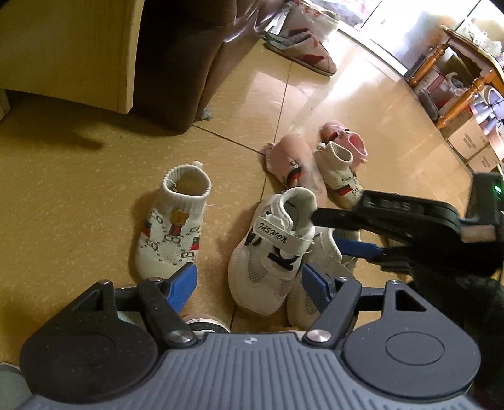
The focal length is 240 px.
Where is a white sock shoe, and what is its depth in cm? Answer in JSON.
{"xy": [172, 233], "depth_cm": 22.0}
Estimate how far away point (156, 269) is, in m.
0.213
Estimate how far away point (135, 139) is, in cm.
29.8
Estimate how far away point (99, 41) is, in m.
0.143
